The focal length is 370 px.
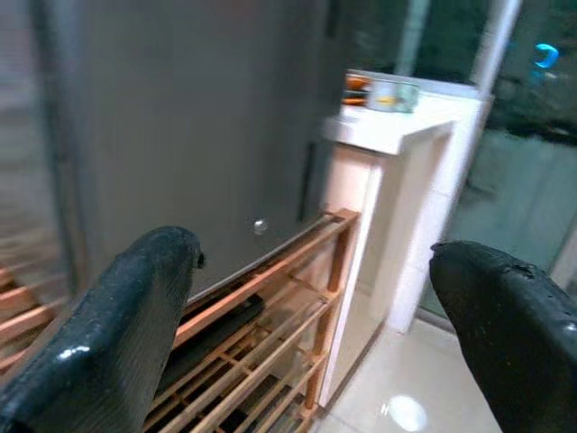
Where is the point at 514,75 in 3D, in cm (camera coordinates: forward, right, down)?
(104.4, 64.5, -39.5)

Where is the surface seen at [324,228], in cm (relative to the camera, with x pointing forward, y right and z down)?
(66.3, 6.3, 2.8)

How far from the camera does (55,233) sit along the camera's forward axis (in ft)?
0.908

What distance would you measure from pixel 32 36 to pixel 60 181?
9.2 cm

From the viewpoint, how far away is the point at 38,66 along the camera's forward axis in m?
0.227

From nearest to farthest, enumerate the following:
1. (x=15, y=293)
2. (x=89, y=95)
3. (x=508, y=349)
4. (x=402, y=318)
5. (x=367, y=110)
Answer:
(x=508, y=349) < (x=89, y=95) < (x=15, y=293) < (x=367, y=110) < (x=402, y=318)

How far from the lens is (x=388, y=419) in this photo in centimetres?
98.4

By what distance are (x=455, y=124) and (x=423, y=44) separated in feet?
0.854

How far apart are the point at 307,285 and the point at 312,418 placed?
1.349 feet

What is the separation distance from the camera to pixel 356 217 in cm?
71.6

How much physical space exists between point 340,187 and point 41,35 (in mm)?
561

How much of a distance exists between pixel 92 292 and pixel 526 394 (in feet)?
0.262

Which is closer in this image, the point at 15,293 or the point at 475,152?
the point at 15,293

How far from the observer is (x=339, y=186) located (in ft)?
2.362

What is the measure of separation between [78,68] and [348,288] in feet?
2.190

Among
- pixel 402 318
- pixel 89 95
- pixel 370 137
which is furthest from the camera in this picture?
pixel 402 318

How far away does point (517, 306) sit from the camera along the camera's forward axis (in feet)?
0.222

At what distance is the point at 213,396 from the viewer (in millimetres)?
529

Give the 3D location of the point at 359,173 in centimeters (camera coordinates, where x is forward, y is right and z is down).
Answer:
(68.9, 13.2, -7.5)

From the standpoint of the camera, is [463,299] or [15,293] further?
[15,293]

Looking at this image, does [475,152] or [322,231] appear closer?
[322,231]

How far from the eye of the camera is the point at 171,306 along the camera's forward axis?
0.257 feet

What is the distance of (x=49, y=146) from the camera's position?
0.820 feet
